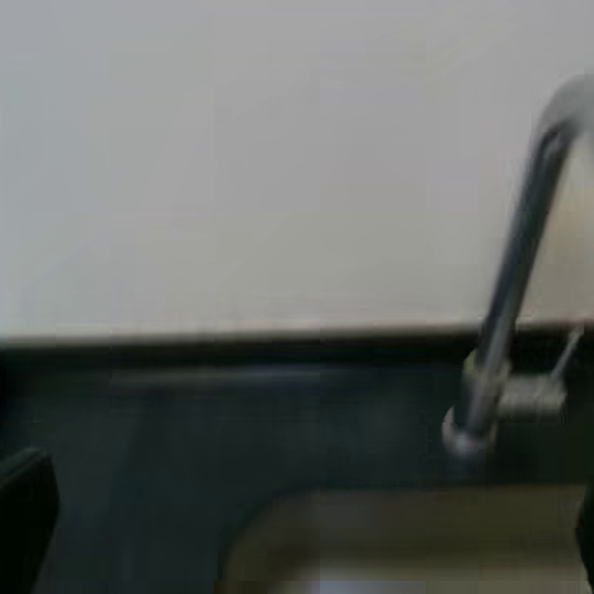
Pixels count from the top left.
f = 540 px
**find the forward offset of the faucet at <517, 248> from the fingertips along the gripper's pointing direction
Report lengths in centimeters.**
About 27.0 centimeters.

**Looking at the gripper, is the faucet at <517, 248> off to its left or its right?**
Right, I think.

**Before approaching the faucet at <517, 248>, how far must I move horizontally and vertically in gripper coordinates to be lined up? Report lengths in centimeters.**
You'd move 12.9 centimeters to the right and 6.4 centimeters down.

